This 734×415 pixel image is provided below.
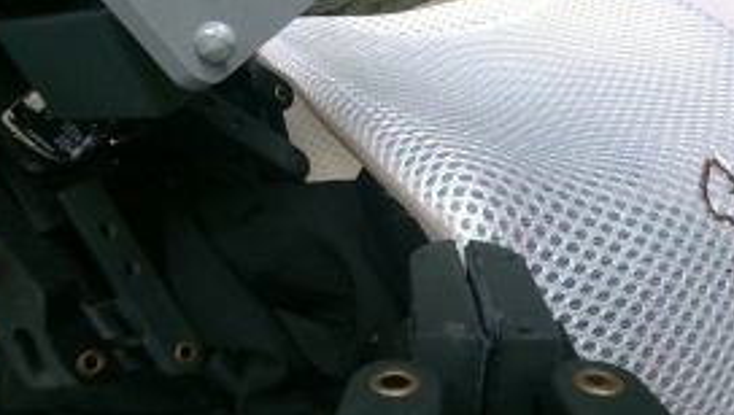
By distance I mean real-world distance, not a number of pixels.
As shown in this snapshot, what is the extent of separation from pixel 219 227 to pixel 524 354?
11.8cm

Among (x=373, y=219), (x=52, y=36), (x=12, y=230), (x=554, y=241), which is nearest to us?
(x=52, y=36)

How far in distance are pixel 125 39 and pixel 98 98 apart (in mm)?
14

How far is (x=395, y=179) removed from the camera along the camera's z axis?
0.515 feet

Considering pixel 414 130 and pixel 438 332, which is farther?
pixel 414 130

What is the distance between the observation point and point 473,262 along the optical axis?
101 mm

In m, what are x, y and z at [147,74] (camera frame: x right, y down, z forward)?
(-0.036, -0.022, 0.101)

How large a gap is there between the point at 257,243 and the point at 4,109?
0.073 meters

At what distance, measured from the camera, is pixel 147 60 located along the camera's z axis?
0.330 ft

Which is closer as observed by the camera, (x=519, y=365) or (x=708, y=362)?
(x=519, y=365)

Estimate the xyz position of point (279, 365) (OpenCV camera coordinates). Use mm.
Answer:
(-24, 44, 163)

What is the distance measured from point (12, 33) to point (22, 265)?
0.159 feet

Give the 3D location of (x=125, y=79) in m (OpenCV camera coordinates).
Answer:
(-0.040, -0.021, 0.102)

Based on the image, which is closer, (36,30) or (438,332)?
(438,332)

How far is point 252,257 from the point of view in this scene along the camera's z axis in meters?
0.171

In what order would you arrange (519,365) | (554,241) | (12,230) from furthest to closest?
(554,241) → (12,230) → (519,365)

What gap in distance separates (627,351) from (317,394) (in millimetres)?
87

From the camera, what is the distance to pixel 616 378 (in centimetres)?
6.9

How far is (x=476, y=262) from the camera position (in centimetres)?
10.0

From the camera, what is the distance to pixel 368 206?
6.90 inches

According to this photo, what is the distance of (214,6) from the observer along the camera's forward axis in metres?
0.091

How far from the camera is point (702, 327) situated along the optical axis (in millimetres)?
160
